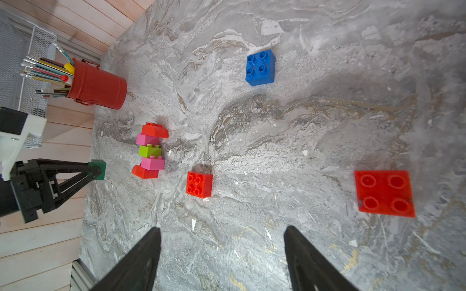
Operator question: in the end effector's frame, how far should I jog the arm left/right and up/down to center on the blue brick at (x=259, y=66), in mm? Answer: Right 42 millimeters, then up 78 millimeters
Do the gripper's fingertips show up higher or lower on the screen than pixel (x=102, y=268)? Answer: Higher
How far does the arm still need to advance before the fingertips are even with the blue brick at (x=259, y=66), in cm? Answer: 15.7 centimeters
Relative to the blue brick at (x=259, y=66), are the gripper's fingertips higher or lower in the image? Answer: Lower
